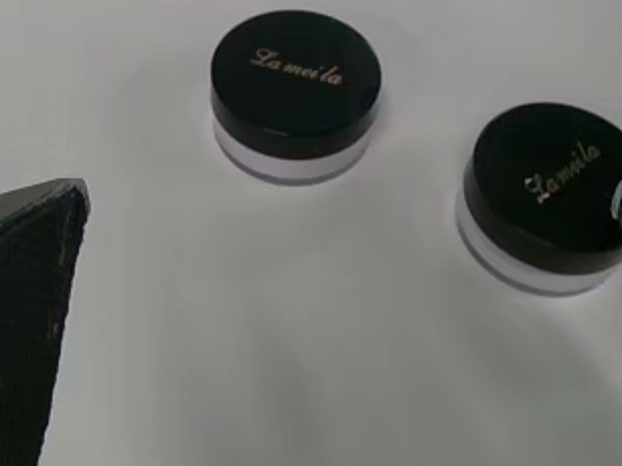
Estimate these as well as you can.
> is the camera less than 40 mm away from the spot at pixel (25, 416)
no
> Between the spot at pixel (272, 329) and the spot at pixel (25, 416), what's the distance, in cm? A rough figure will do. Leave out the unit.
15
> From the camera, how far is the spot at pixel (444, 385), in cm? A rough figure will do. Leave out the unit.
23
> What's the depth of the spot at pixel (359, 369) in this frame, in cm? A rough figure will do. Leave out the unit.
23
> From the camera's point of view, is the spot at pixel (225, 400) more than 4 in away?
yes
